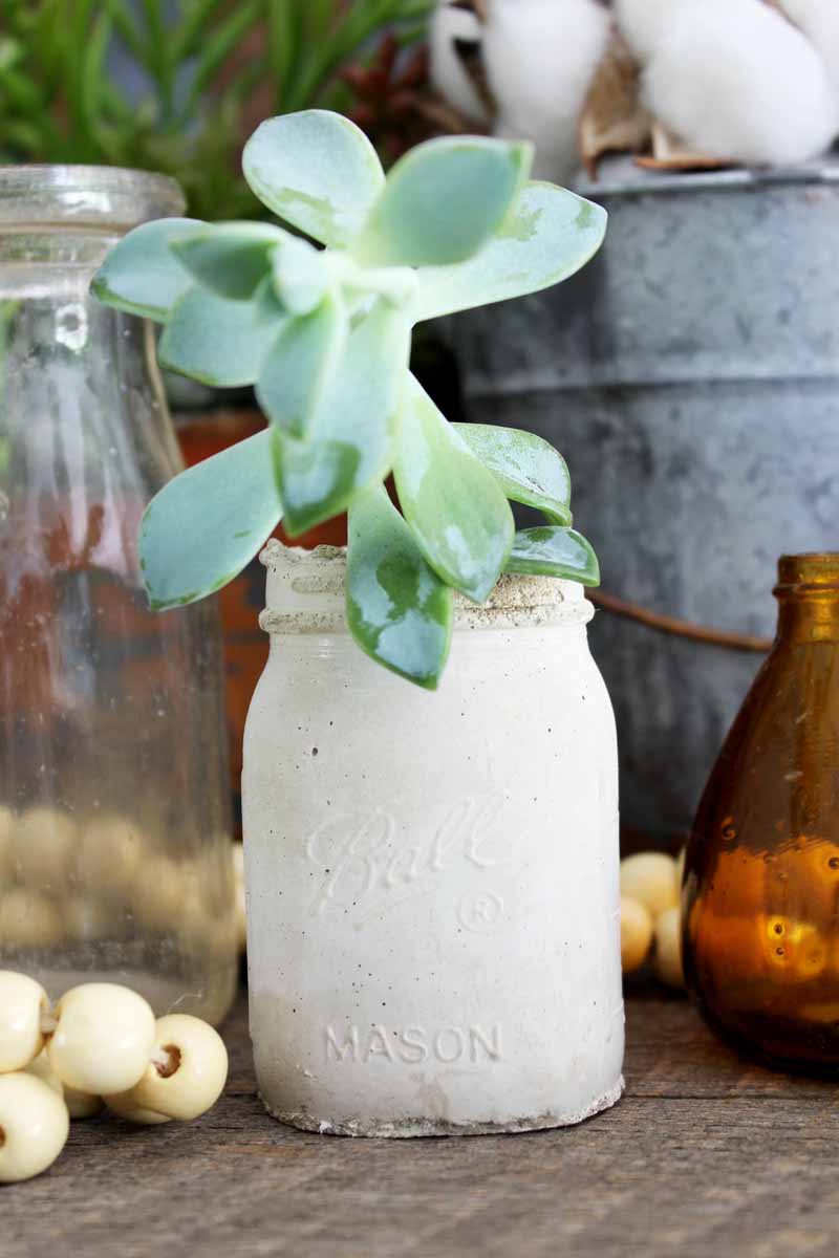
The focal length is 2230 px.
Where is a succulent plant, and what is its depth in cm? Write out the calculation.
Pixel: (359, 372)
Opposite edges: (339, 115), (384, 665)
Size in pixels = sqrt((384 - 339)^2 + (665 - 115)^2) = 552 px
True size: about 10.9 cm
Distance = focal length * true size / size in pixels = 2230 * 10.9 / 552 = 44.0 cm
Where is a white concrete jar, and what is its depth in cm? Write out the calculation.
Pixel: (434, 869)
Opposite edges: (339, 552), (444, 1131)
Size in pixels = sqrt((444 - 339)^2 + (1131 - 552)^2) = 588 px
True size: about 12.3 cm
Distance = focal length * true size / size in pixels = 2230 * 12.3 / 588 = 46.6 cm
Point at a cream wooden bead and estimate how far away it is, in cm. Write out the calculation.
Pixel: (101, 1038)
Opposite edges: (87, 1090), (115, 983)
Size in pixels = sqrt((115 - 87)^2 + (1090 - 983)^2) = 111 px
True size: about 2.3 cm
Distance = focal length * true size / size in pixels = 2230 * 2.3 / 111 = 46.2 cm
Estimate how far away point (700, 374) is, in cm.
61.2
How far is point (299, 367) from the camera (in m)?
0.412
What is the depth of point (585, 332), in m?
0.622
